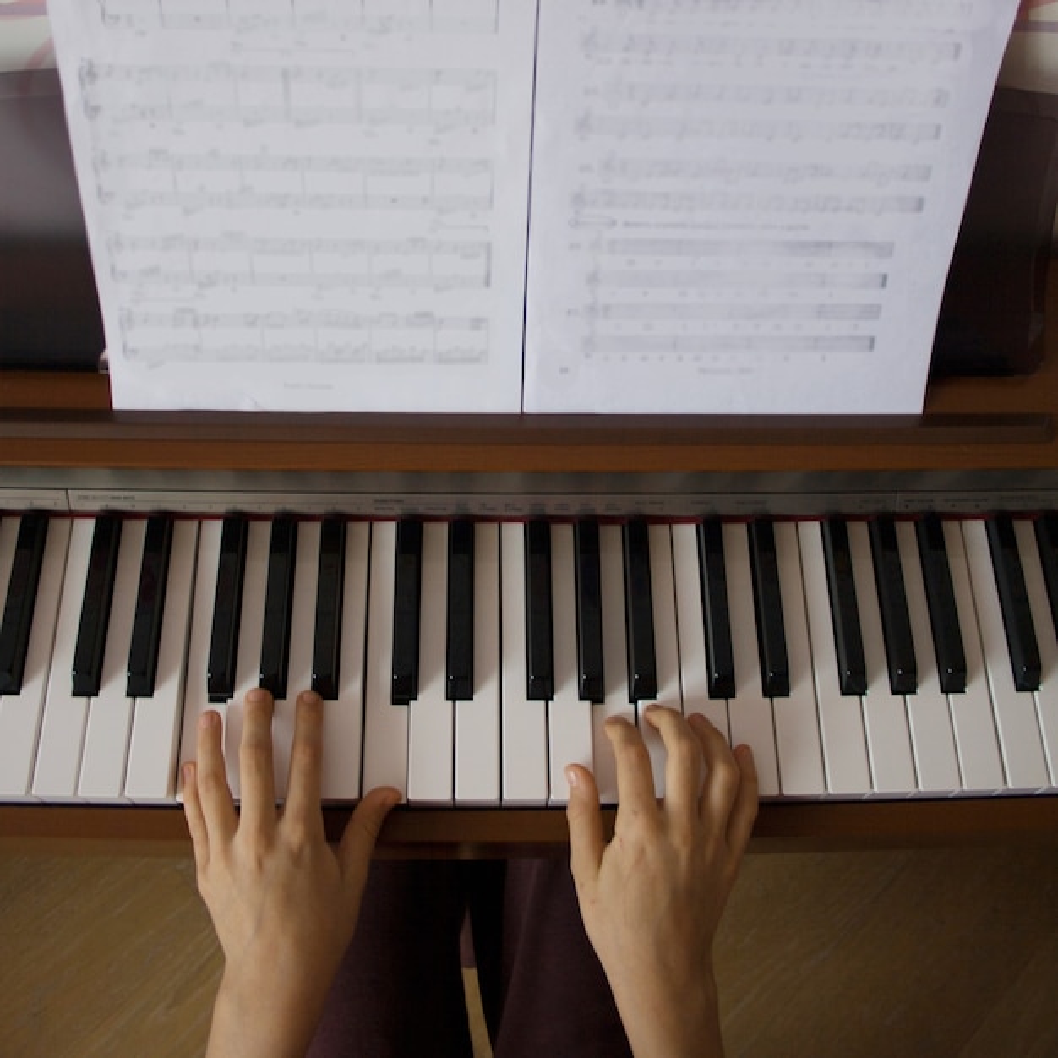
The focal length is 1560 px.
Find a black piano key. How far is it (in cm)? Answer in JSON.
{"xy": [227, 609], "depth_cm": 79.1}
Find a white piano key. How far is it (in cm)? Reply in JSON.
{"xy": [514, 681], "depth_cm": 79.2}
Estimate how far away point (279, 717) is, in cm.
78.1
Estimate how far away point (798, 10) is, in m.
0.669
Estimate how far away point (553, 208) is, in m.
0.707
